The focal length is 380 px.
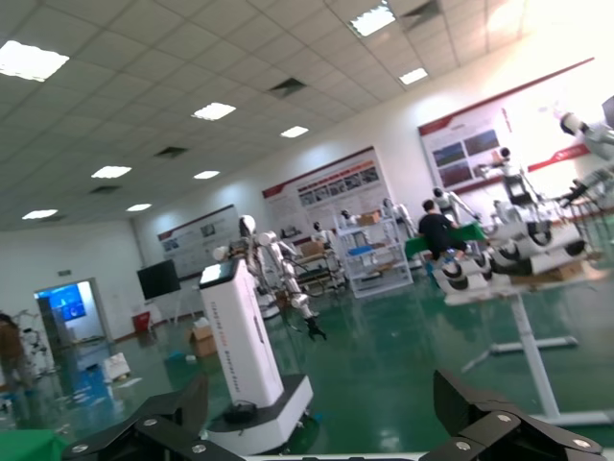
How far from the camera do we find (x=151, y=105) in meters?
4.783

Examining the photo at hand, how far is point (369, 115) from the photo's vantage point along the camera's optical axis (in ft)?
21.483

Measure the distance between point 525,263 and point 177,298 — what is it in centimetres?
708.7

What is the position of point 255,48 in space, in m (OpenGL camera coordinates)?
(-0.598, 2.074, -4.215)

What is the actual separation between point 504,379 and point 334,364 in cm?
140.1

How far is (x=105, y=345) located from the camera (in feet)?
23.391

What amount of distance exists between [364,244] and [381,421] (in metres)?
3.649

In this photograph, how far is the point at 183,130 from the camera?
221.90 inches

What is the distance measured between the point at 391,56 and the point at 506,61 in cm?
186.2

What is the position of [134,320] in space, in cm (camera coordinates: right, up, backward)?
(-350.3, -176.7, -752.6)

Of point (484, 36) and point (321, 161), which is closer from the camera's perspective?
point (484, 36)

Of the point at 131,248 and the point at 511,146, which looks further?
the point at 131,248

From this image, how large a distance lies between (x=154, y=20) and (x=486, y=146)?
468.1 centimetres

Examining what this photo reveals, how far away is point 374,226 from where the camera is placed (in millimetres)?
5584

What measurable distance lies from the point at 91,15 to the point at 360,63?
3.236m

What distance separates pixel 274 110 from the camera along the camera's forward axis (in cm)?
578.9

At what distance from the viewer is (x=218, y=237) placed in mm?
7388

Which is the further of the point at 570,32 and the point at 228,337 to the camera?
the point at 570,32

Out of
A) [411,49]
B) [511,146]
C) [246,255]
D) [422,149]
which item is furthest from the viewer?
[422,149]

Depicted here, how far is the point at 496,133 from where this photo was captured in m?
5.548

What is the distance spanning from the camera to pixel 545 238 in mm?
1494

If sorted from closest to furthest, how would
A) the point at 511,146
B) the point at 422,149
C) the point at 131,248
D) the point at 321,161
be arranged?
the point at 511,146 → the point at 422,149 → the point at 321,161 → the point at 131,248

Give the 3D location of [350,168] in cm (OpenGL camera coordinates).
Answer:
(74.0, 112.8, -664.7)
